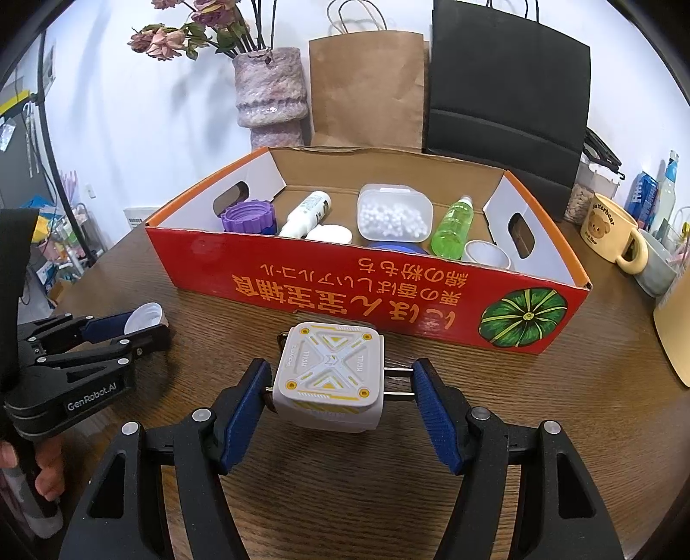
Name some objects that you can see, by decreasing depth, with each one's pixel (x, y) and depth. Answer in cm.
1. brown paper bag: [368, 88], 33.4 cm
2. flower vase: [271, 85], 32.3 cm
3. white bottle: [305, 216], 24.9 cm
4. purple plastic lid: [252, 216], 23.6 cm
5. green bottle: [448, 241], 21.7 cm
6. cotton swab container: [386, 212], 21.6 cm
7. red cardboard box: [523, 309], 12.9 cm

